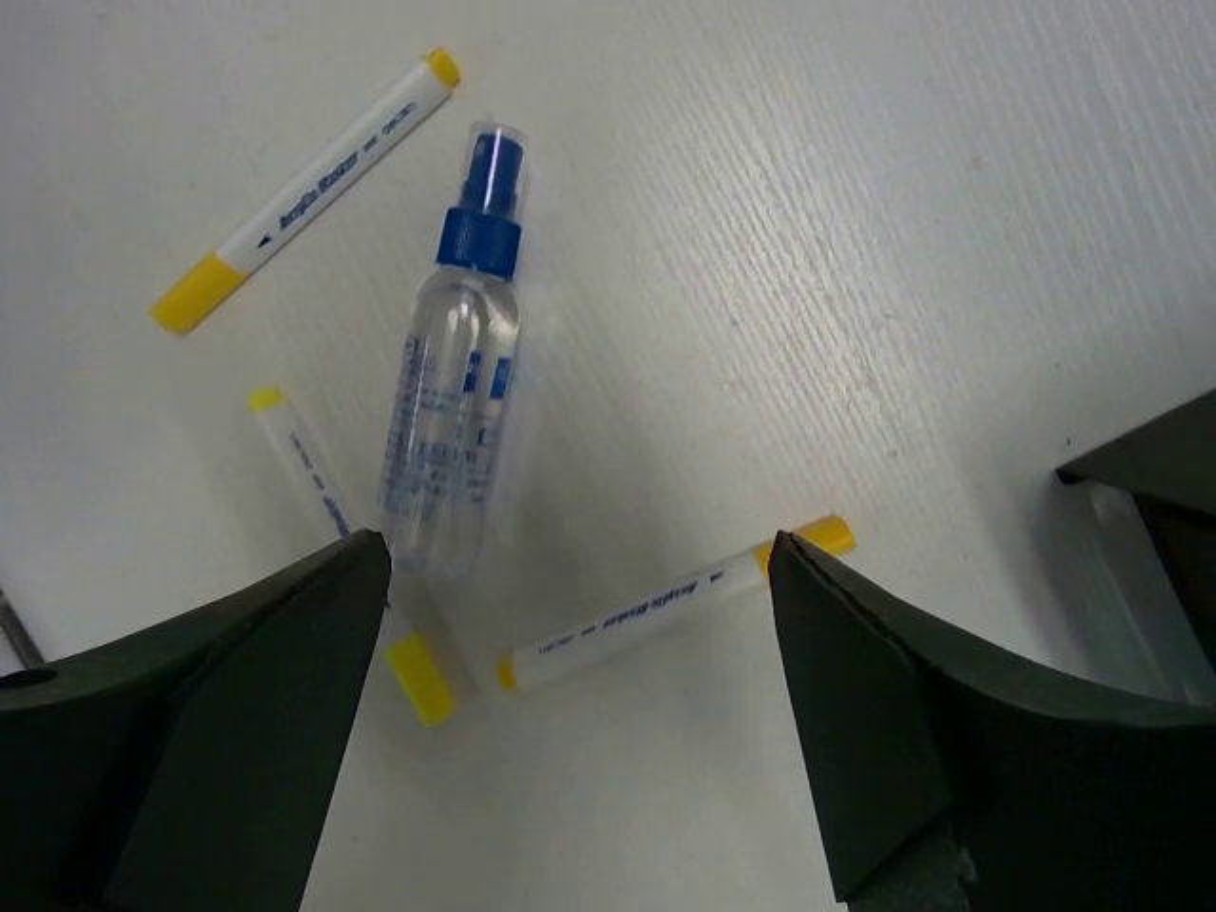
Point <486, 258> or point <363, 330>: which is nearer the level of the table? point <363, 330>
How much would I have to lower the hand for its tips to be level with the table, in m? 0.091
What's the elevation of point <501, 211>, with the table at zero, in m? 0.020
